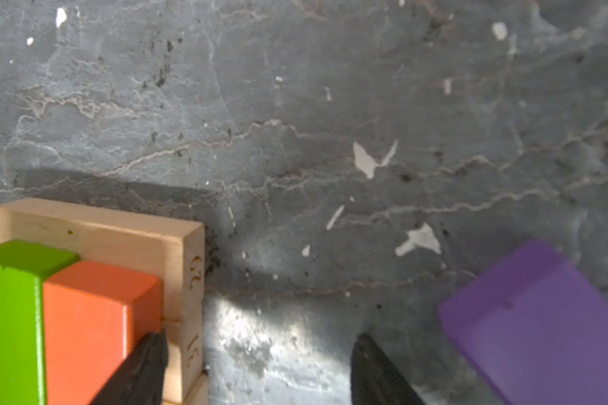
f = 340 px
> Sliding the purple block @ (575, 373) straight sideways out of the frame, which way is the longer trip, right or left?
left
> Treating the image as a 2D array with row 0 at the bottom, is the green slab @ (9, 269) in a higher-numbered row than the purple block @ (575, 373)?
yes
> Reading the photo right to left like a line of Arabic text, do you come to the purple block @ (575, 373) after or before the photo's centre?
before
